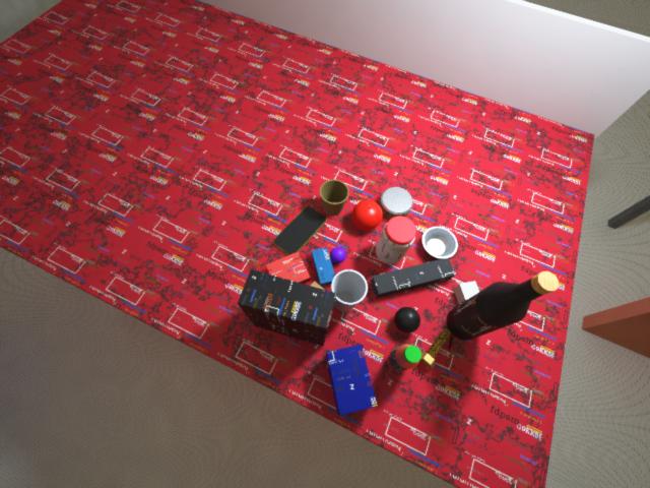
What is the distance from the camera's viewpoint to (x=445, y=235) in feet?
2.72

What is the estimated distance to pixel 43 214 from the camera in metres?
0.83

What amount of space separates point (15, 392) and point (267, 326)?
4.256ft

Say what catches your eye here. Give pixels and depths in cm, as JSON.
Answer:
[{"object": "bottle", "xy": [498, 306], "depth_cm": 56.2}, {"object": "box", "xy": [289, 268], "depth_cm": 76.4}, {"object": "can", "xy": [395, 202], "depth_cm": 84.4}]

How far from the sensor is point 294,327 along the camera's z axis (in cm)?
61.3

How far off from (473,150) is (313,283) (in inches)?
24.91

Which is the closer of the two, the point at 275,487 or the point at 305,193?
the point at 305,193

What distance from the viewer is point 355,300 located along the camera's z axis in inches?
29.38

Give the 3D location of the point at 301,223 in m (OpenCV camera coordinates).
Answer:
(-0.061, -0.053, 0.839)

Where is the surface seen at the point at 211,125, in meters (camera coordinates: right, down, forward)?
(-0.337, -0.352, 0.976)

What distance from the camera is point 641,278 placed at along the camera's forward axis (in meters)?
1.58

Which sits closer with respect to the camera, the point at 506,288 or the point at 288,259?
the point at 506,288

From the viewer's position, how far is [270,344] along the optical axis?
71.8cm

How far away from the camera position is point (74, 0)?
3.957ft

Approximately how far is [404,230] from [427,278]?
0.13 meters

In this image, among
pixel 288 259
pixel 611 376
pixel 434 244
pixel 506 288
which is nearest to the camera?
pixel 506 288

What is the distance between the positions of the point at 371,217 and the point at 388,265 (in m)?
0.13

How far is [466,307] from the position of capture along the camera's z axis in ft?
2.15
